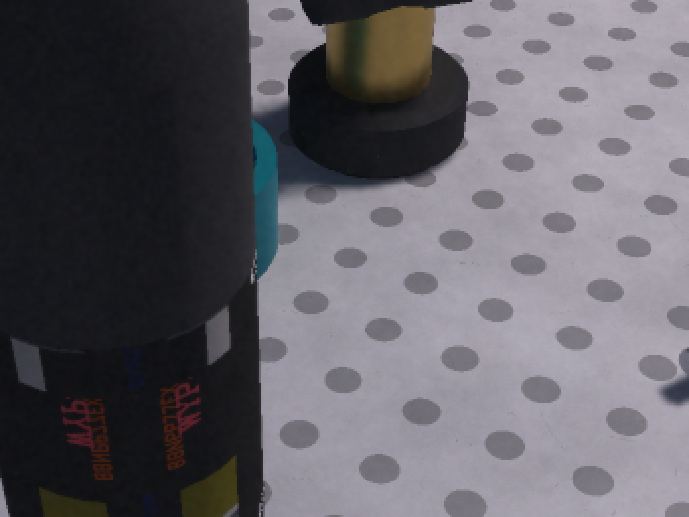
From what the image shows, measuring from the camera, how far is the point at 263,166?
0.610 metres

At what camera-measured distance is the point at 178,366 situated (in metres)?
0.372

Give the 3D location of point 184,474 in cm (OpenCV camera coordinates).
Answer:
(-4.8, 6.5, 39.9)

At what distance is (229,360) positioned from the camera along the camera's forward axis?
15.28 inches

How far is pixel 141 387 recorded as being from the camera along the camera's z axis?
1.214 ft

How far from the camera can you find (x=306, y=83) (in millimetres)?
690

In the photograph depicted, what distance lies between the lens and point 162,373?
0.370m

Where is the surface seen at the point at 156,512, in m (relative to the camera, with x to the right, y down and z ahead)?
(-0.057, 0.077, 0.403)

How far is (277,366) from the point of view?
579 mm

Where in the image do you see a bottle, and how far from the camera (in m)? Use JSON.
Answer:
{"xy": [99, 204], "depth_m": 0.328}

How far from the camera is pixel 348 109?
67.1cm
